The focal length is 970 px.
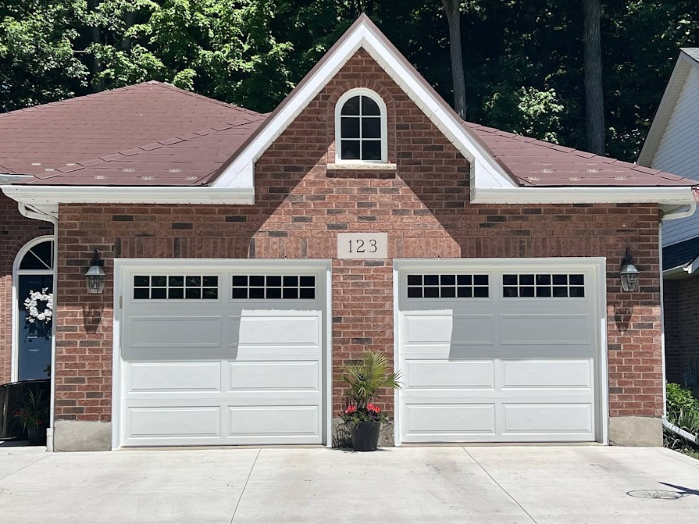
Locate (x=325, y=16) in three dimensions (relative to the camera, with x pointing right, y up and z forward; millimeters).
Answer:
(-767, 7800, 30874)

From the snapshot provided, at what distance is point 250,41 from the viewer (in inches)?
1172

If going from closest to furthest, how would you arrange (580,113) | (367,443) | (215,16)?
(367,443) → (215,16) → (580,113)

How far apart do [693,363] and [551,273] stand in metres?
10.2

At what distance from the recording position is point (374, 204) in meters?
13.3

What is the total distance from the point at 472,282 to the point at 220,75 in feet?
57.8

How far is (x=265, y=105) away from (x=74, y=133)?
38.6 feet

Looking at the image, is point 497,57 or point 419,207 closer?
point 419,207

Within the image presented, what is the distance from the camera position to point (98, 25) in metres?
30.0

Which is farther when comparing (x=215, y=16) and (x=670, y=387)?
(x=215, y=16)

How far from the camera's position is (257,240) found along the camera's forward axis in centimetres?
1315

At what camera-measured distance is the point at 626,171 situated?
1367cm

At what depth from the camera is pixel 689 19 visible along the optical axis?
32867 millimetres

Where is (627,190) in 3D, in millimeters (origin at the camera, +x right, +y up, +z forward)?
(3740, 966, 13046)

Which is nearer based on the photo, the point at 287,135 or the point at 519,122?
the point at 287,135

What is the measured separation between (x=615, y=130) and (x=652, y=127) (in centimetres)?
871

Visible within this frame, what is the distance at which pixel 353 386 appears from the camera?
42.4 feet

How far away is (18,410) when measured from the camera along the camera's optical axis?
1401 cm

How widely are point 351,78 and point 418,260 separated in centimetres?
264

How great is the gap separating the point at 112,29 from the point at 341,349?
20.7m

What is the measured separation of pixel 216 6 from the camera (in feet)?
96.2

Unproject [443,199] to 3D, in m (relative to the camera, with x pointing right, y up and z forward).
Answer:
(1.28, 0.85, 13.28)

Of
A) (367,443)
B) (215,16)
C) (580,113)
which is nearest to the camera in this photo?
(367,443)
